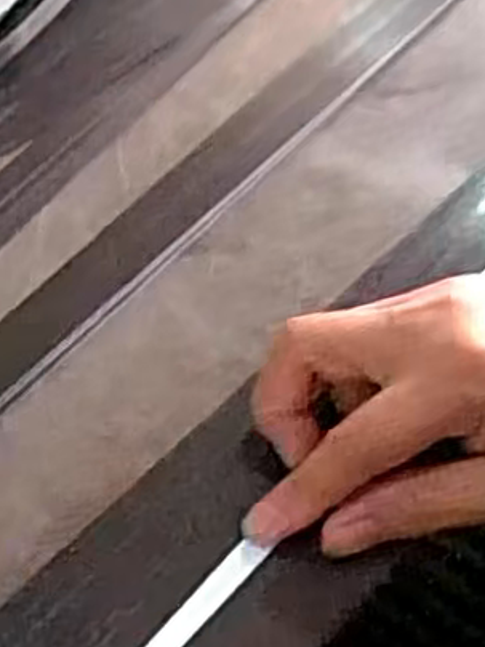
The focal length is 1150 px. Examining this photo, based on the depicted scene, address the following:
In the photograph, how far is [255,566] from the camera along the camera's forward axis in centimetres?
35.1

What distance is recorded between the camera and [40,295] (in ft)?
1.344

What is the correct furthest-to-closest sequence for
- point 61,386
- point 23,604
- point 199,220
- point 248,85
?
point 248,85
point 199,220
point 61,386
point 23,604

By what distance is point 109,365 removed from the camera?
1.299 ft

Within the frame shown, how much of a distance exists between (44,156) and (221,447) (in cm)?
15.1

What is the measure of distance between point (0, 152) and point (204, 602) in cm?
20.4

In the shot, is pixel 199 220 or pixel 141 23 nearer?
pixel 199 220

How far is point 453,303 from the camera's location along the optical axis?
358 millimetres

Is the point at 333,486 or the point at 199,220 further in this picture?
the point at 199,220

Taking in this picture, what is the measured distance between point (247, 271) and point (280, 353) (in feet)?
0.262

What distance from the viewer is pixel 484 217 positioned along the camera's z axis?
444mm

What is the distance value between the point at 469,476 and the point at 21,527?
0.137 meters

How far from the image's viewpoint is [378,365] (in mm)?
348

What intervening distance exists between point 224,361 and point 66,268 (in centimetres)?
7.0

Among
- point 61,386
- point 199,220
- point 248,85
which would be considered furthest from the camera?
point 248,85

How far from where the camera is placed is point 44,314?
0.405m

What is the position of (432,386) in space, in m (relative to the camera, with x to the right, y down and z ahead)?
(0.054, 0.018, 0.334)

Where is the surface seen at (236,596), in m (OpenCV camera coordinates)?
(-0.002, 0.082, 0.348)

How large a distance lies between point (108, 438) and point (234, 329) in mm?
62

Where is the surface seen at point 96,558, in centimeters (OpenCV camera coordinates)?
(-4.5, 7.2, 35.2)

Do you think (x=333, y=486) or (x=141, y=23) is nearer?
(x=333, y=486)

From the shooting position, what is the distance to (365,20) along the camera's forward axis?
0.512 m

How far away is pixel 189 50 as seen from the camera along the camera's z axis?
49.7 cm
